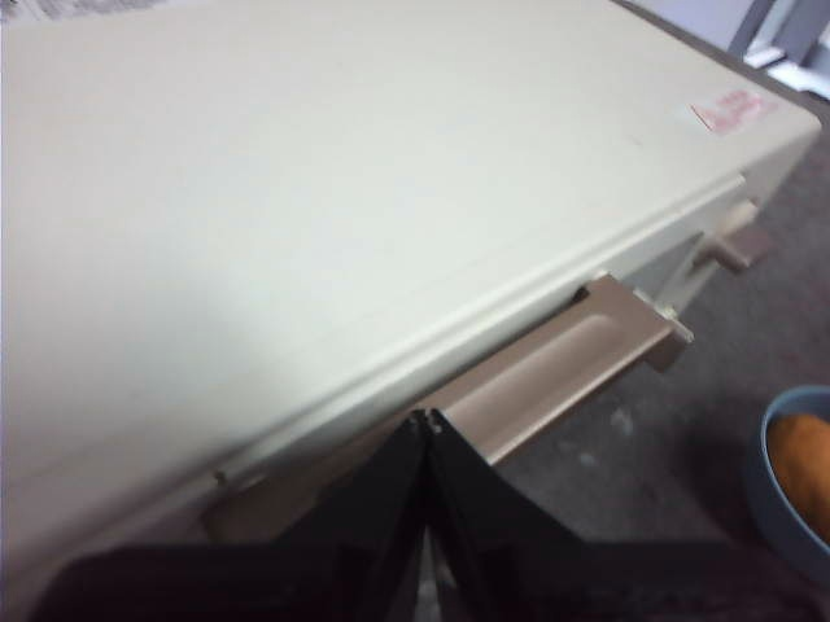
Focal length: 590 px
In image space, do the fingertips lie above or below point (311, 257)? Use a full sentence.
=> The fingertips appear below point (311, 257) in the photo.
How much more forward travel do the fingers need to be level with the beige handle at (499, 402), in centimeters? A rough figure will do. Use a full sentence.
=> The approach depth from the fingertips to the beige handle at (499, 402) is about 3 cm.
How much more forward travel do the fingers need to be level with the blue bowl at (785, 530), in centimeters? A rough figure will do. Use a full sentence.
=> The approach depth from the fingertips to the blue bowl at (785, 530) is about 15 cm.
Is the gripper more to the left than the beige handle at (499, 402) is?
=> yes
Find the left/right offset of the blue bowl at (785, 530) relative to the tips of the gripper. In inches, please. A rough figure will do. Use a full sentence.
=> In the left-right direction, the blue bowl at (785, 530) is displaced from the claw by 7 in right.
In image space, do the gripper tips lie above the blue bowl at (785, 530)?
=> Yes.
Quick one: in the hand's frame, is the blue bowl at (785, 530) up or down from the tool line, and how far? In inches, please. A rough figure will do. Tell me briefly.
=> Move the gripper 6 in down.
